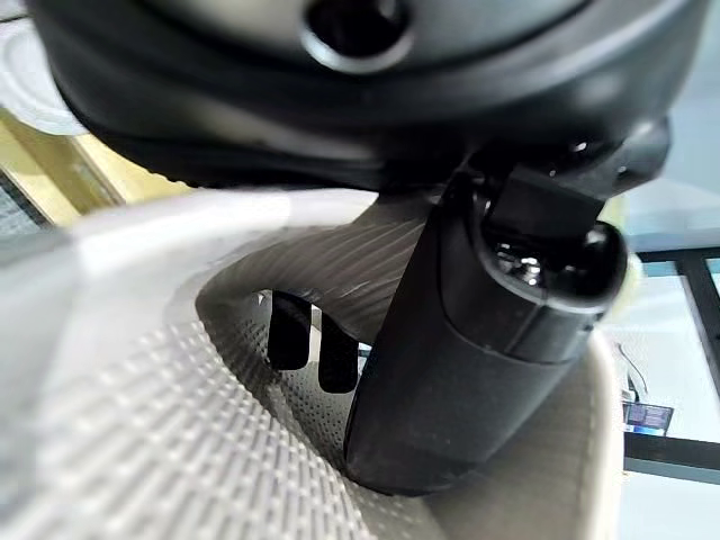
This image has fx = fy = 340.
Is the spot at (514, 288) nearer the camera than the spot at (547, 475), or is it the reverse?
the spot at (514, 288)
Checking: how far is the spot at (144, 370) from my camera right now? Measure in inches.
2.4 in
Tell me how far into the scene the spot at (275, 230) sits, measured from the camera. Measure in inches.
2.5 in
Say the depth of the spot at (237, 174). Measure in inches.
2.5 in
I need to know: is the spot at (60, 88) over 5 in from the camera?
no
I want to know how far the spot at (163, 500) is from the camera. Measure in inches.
2.1 in
